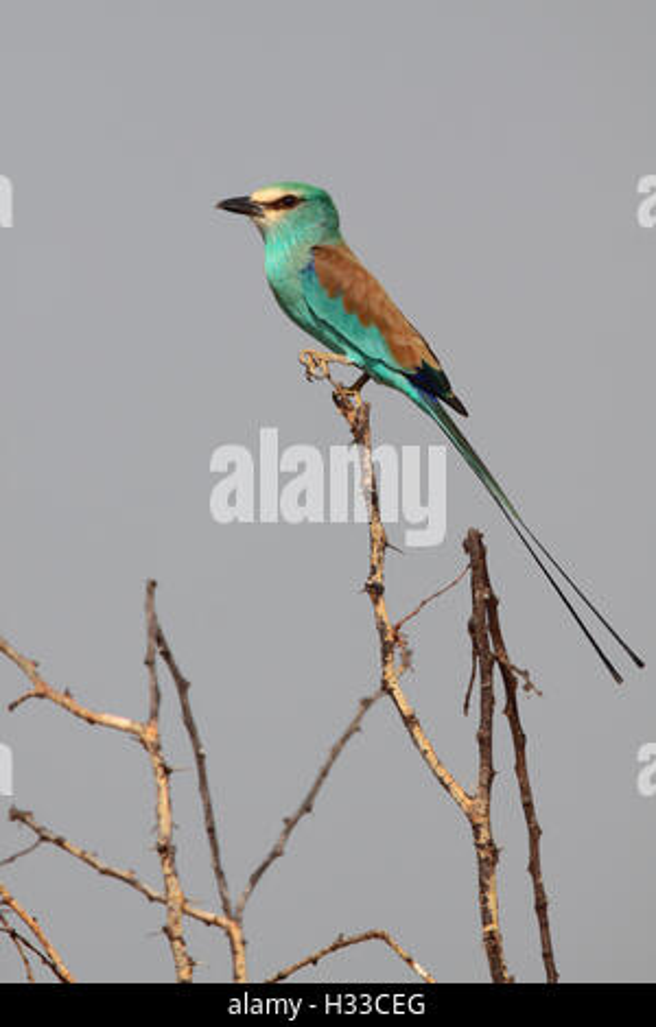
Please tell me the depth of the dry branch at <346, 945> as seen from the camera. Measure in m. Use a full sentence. The camera sees the dry branch at <346, 945> at a depth of 1.44 m.
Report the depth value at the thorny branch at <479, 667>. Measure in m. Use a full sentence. In this image, the depth of the thorny branch at <479, 667> is roughly 1.51 m.
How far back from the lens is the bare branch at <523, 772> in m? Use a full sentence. The z-distance from the camera to the bare branch at <523, 772> is 1.50 m.
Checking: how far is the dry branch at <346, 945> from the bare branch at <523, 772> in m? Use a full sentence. The 3D distance between the dry branch at <346, 945> and the bare branch at <523, 772> comes to 0.17 m.
